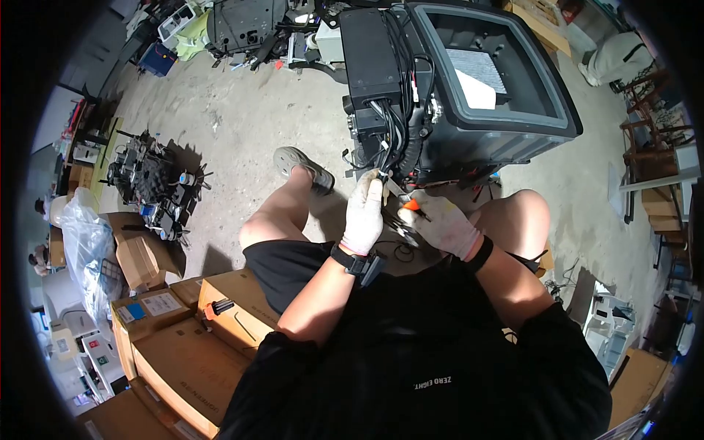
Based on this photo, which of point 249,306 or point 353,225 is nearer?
point 353,225

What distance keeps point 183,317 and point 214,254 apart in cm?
43.3

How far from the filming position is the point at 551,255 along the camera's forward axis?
0.760 m

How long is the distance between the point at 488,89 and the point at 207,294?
102.4 centimetres

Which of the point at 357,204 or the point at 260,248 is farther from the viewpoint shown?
the point at 260,248

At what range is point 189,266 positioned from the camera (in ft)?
3.153

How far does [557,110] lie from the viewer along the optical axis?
0.287 metres

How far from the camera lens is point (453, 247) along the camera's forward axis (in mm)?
350

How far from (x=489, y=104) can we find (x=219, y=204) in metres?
1.106

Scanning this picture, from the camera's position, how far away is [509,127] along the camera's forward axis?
30.5 cm

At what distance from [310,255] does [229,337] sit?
1.616 feet

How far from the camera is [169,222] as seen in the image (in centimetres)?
83.6

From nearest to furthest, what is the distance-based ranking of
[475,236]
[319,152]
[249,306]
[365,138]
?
[475,236]
[365,138]
[249,306]
[319,152]

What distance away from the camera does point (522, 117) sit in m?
0.294

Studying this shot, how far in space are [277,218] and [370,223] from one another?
247 mm

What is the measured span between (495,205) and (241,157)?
3.500 ft

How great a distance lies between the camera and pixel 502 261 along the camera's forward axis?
0.332m

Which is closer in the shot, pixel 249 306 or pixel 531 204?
pixel 531 204

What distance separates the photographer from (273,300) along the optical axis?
17.09 inches

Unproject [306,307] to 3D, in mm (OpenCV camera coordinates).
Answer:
(-100, 124, 363)

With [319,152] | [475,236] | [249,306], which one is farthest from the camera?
[319,152]

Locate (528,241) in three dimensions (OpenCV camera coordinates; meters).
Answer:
(0.327, 0.013, 0.367)

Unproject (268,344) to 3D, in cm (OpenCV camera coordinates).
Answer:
(-16.0, 18.2, 31.8)
